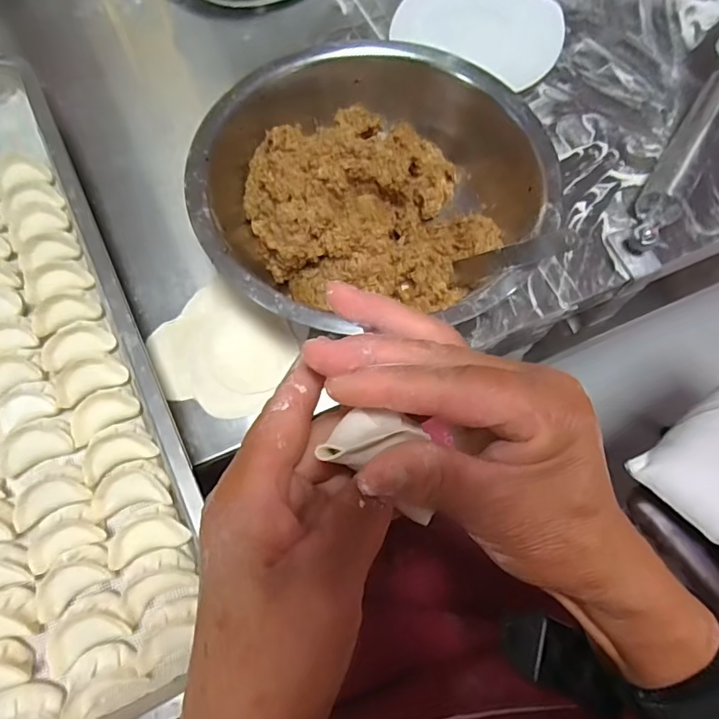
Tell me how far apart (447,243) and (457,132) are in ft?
0.38

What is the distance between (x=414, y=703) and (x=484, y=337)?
0.895ft

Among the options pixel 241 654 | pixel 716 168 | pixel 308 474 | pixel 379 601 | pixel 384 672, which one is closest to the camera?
pixel 241 654

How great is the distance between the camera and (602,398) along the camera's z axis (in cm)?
126.1

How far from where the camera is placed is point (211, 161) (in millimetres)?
400

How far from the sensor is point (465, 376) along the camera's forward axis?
0.18 m

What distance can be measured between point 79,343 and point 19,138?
274 mm

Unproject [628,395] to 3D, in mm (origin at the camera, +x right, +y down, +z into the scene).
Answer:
(660, 88, 1235)

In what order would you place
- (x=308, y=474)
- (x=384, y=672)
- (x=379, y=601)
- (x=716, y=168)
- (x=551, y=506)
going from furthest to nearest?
(x=716, y=168)
(x=379, y=601)
(x=384, y=672)
(x=308, y=474)
(x=551, y=506)

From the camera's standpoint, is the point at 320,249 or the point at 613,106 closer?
the point at 320,249

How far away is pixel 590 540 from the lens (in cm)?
18.5

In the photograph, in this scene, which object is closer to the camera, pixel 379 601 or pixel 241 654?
pixel 241 654

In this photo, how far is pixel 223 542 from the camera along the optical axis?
0.16 meters

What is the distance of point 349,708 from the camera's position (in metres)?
0.33

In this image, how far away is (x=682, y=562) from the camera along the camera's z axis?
0.56m

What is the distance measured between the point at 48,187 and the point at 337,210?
27.4 cm

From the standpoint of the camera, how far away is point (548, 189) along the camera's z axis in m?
0.40

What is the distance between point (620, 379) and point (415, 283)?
1.03 metres

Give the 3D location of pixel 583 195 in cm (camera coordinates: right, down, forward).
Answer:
(21.9, -16.0, 49.3)

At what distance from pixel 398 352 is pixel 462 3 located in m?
0.55

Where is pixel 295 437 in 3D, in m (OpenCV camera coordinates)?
(-0.024, 0.030, 0.191)

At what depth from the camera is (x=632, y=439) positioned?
3.349ft

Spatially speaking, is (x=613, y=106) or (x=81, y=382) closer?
(x=81, y=382)
